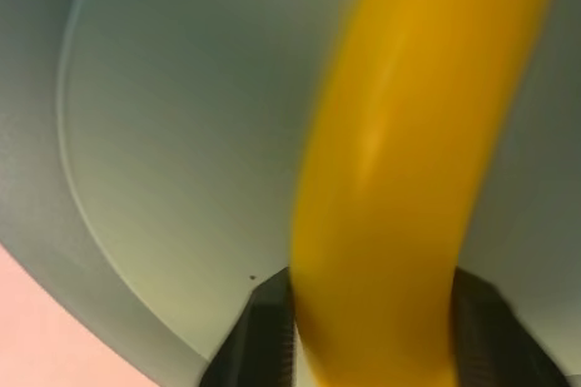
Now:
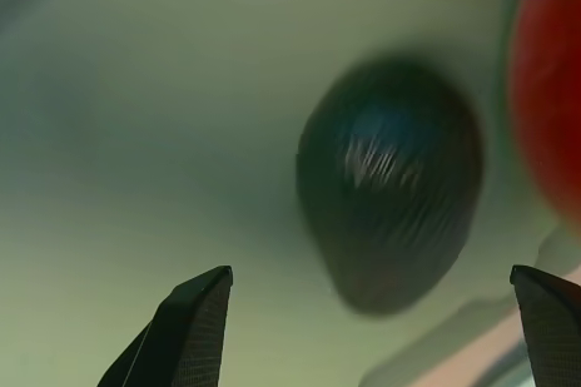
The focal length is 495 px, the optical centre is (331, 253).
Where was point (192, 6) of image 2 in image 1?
out of view
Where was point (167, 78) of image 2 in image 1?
out of view
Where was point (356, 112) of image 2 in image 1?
out of view
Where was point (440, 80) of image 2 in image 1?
out of view
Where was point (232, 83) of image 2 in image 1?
out of view
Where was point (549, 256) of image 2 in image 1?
out of view
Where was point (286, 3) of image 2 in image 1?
out of view
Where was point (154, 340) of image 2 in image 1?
on the gripper
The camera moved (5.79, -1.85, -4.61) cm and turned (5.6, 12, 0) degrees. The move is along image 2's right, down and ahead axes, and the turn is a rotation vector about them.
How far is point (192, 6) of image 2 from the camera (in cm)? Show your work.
Same point in image 1: out of view, so can't triangulate
Depth: about 14.4 cm
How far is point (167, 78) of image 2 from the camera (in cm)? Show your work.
Same point in image 1: out of view, so can't triangulate
Depth: about 15.0 cm
